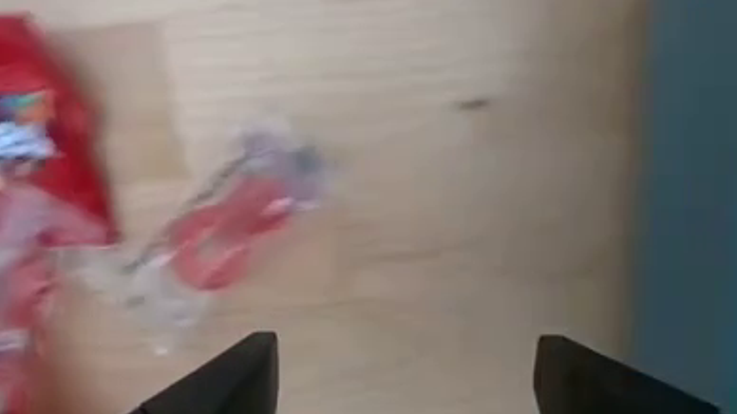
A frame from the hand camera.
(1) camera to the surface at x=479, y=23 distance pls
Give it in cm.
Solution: 19 centimeters.
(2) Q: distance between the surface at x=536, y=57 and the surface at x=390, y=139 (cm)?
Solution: Just about 5 centimeters.
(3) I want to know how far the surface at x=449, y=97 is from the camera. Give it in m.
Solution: Roughly 0.19 meters.
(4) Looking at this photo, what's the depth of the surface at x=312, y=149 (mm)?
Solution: Looks like 193 millimeters.
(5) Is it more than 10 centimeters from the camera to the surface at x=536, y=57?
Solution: Yes.
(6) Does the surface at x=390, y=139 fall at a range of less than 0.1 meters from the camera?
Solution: No.
